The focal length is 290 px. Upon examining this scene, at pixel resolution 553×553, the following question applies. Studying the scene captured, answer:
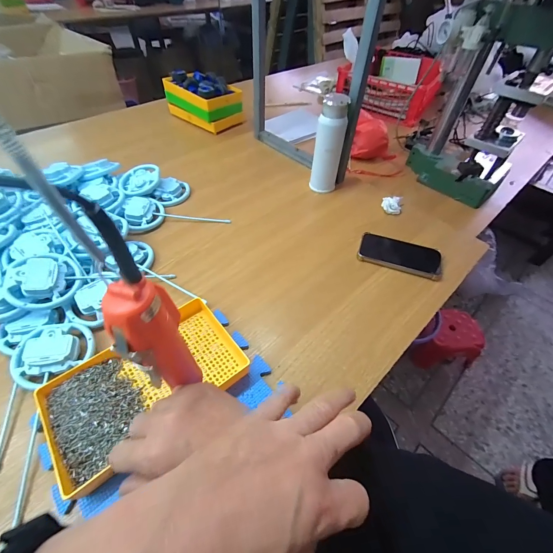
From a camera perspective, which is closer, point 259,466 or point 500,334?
point 259,466

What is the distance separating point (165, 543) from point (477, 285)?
1.74 meters

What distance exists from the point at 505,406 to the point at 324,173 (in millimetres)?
1279

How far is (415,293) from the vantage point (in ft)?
1.81

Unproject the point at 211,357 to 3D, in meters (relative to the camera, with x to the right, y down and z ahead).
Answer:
(-0.097, 0.122, 0.428)

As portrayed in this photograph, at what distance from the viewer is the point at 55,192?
0.12 m

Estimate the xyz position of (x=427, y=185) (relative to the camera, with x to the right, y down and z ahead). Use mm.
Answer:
(458, -276, 866)

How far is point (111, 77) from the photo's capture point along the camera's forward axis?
4.355 ft

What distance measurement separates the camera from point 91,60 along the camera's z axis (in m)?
1.20

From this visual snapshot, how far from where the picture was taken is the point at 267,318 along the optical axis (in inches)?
19.43

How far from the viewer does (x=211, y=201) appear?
714 millimetres

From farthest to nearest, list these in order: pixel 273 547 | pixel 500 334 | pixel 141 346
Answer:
pixel 500 334 > pixel 141 346 > pixel 273 547

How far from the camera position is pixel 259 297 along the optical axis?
520mm

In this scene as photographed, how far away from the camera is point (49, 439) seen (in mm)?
340

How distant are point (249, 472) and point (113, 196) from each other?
647mm

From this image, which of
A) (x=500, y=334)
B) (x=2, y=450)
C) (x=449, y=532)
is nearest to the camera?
(x=449, y=532)

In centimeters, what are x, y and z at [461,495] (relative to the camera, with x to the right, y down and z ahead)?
(15.8, 18.7, 24.3)

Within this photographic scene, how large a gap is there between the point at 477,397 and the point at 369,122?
47.16 inches

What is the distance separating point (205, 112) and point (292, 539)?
104.2cm

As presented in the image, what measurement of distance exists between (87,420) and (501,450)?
1431 mm

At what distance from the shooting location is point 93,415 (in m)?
0.35

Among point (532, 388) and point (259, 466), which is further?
point (532, 388)

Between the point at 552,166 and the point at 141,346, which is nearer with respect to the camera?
the point at 141,346
